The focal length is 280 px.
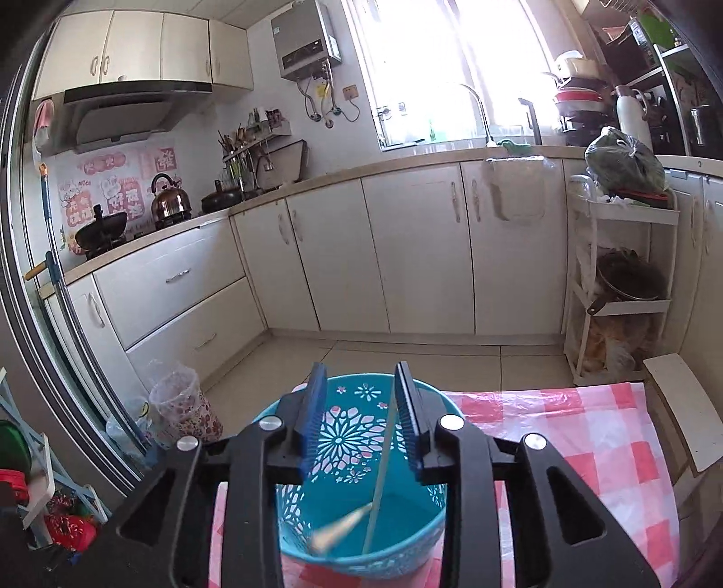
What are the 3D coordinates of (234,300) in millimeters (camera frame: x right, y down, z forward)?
(-647, -16, 1315)

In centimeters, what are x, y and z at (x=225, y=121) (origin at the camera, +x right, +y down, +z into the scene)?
(-99.5, -132.5, 153.2)

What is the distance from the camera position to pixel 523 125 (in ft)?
3.413

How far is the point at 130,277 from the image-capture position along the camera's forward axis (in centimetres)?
79.8

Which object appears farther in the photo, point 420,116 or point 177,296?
point 420,116

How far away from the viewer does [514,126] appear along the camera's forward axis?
3.511 ft

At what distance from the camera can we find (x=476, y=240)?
2.909 feet

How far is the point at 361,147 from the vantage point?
54.83 inches

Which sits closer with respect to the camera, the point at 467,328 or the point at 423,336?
the point at 467,328

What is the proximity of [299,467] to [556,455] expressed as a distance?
0.246ft

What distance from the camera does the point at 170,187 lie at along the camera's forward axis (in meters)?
1.166

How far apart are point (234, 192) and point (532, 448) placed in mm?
1669

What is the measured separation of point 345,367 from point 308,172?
1168 millimetres

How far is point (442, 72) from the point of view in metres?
1.073

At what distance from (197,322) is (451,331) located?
111.5 cm

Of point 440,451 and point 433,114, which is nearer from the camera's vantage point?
point 440,451

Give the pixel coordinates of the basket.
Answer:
(356, 520)

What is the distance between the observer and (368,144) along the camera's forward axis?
1372mm
